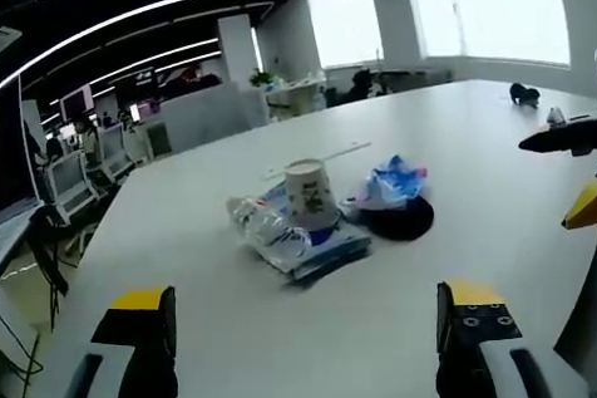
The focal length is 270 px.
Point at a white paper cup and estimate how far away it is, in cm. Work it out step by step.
Location: (309, 196)
Edges: (288, 202), (330, 189)
Apparent size = sqrt((330 - 288)^2 + (202 - 189)^2) = 44 px
True size: about 5.7 cm
Distance from the camera = focal length * true size / apparent size = 270 * 5.7 / 44 = 35.0 cm
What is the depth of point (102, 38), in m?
3.534
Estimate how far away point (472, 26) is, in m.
1.825
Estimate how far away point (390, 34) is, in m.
2.738
